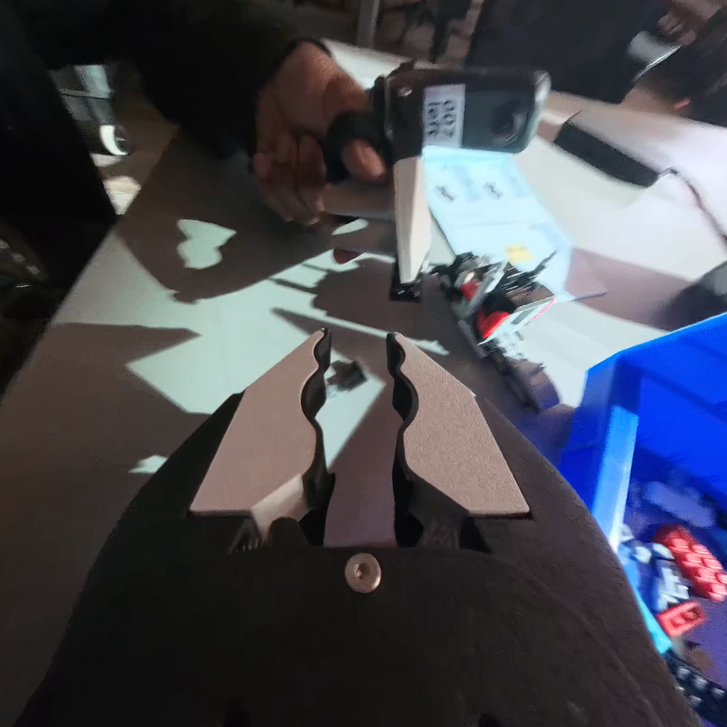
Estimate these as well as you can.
### Give me the depth of the point at (129, 468). Roughly is fine.
16 centimetres

### Give me the depth of the point at (226, 52). Roughly is fine.
20 centimetres

### Give me the depth of the point at (333, 335). Roughly is fine.
21 centimetres

